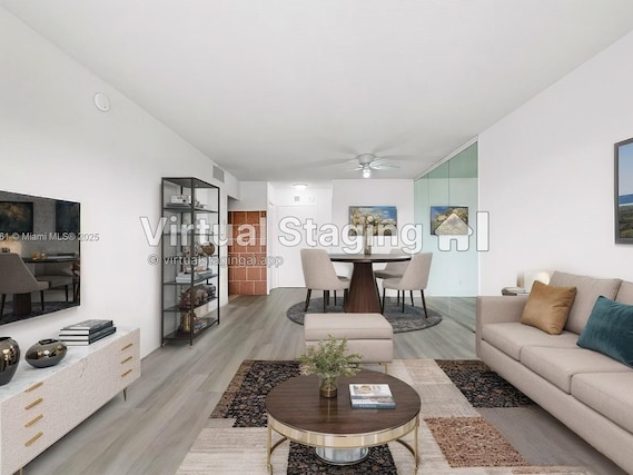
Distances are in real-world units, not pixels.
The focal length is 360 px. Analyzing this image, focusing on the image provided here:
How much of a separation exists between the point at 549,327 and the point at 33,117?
388cm

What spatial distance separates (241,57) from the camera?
2.63m

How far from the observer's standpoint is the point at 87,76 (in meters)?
2.83

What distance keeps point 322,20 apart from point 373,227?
5400mm

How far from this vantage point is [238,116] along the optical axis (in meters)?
3.85

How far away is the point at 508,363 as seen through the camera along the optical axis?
2701mm

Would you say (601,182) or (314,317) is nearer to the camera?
(601,182)

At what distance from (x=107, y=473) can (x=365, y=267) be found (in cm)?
409

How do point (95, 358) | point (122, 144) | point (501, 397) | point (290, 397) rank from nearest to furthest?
1. point (290, 397)
2. point (95, 358)
3. point (501, 397)
4. point (122, 144)

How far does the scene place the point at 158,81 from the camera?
119 inches

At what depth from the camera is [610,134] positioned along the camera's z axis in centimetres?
260

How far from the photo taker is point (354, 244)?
7.74 meters

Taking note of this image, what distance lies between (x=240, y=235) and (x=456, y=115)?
17.6 ft

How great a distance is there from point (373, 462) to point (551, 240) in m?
2.53

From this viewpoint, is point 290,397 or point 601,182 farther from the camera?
point 601,182

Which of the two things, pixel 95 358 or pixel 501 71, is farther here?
pixel 501 71

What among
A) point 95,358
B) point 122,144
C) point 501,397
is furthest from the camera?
point 122,144

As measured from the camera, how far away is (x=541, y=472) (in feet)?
6.08

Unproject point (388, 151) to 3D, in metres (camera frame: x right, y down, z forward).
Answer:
(1.08, -1.28, 5.39)

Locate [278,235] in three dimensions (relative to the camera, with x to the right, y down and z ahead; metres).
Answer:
(-0.94, -0.06, 9.02)

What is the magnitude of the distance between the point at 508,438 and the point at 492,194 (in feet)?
9.53

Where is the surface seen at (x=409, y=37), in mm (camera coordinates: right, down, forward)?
(615, -1317, 2368)

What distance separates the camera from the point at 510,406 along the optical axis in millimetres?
2605
